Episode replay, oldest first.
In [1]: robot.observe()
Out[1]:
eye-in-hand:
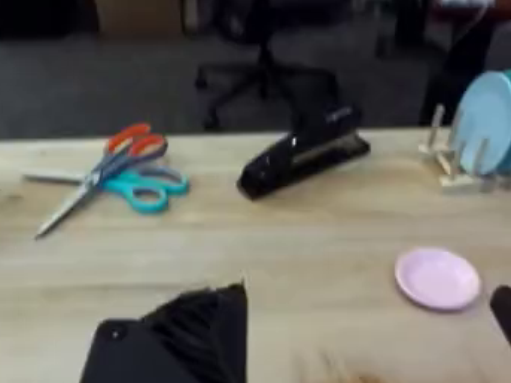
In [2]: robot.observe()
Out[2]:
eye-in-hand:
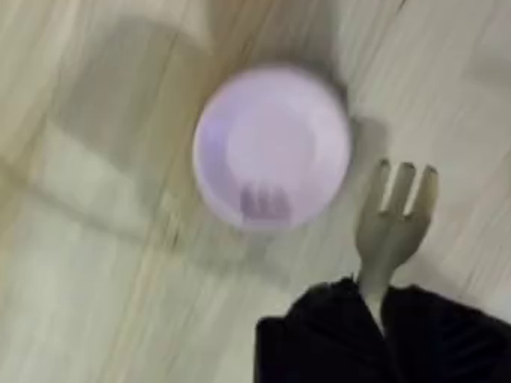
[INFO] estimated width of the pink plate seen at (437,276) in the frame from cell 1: 8 centimetres.
